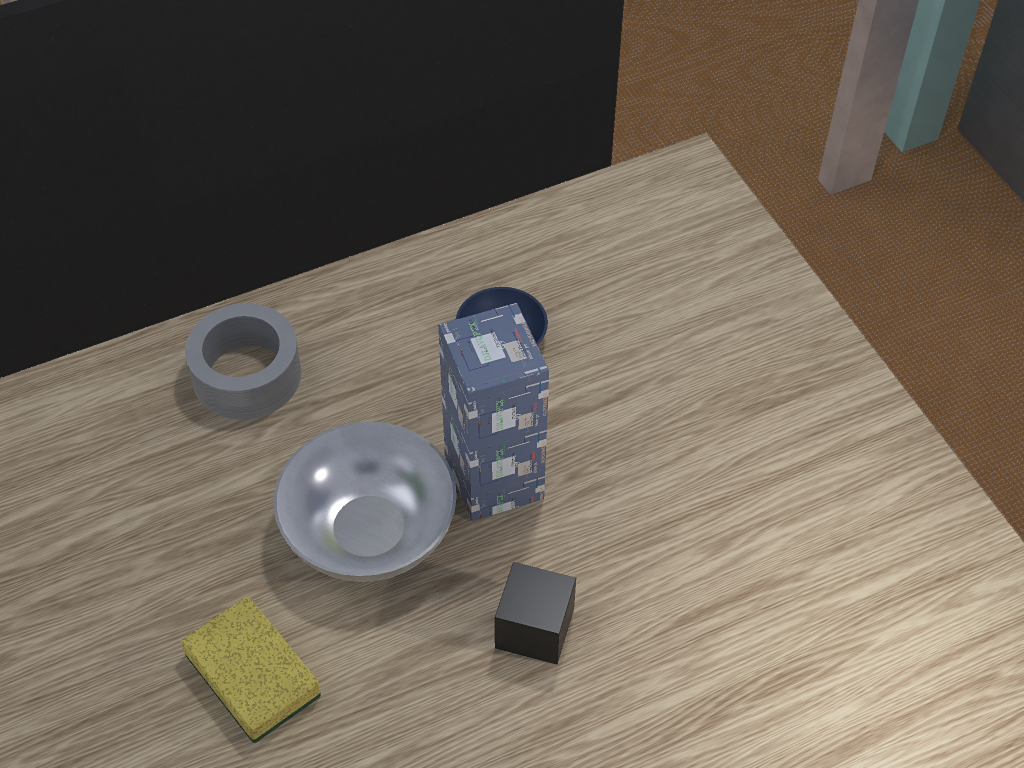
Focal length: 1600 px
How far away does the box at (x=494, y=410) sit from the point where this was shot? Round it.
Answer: ~1.4 metres.
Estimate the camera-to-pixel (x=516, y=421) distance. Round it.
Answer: ~1.4 metres.
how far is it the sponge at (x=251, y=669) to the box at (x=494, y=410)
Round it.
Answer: ~0.3 metres.
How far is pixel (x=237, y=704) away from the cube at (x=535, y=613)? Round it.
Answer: ~0.3 metres.
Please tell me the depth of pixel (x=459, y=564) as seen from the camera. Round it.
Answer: ~1.5 metres.
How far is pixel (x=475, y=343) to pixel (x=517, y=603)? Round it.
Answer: ~0.2 metres.
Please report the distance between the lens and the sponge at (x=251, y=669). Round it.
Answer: ~1.4 metres.
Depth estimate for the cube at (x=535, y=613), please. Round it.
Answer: ~1.4 metres.
